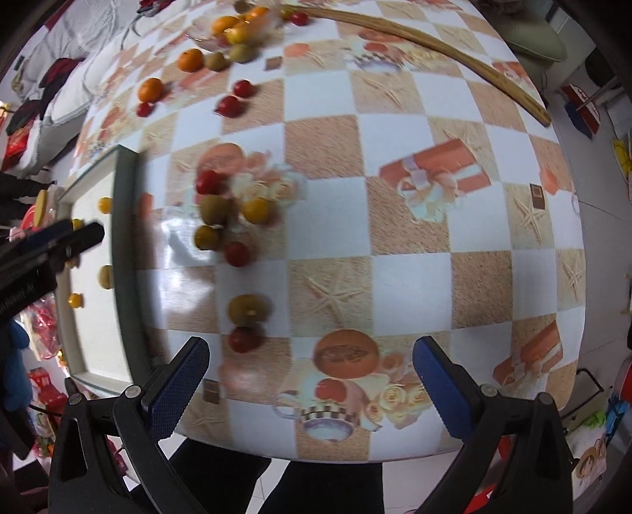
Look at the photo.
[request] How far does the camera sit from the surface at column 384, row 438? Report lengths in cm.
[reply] 17.0 centimetres
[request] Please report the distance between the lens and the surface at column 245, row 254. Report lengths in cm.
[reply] 18.7 centimetres
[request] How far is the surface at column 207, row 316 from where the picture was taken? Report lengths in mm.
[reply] 205 millimetres
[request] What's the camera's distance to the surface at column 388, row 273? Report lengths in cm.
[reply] 18.0 centimetres
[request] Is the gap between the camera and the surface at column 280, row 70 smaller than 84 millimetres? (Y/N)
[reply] N
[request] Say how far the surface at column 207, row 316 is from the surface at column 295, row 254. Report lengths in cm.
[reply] 9.9 centimetres
